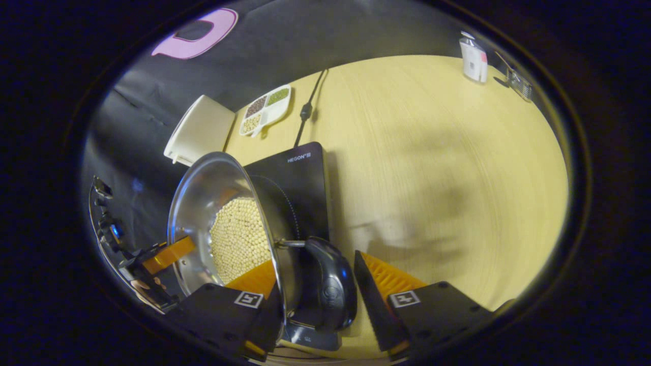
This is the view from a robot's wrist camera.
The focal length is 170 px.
more distant of the spot at [370, 251] / the spot at [308, 112] = the spot at [308, 112]
depth to the spot at [261, 117] = 13.1 in
distance from camera to the spot at [240, 141] = 14.5 in
measured depth of the spot at [456, 154] = 6.7 in
distance from camera to the spot at [355, 237] = 7.9 in
camera depth of the spot at [412, 214] = 7.0 in
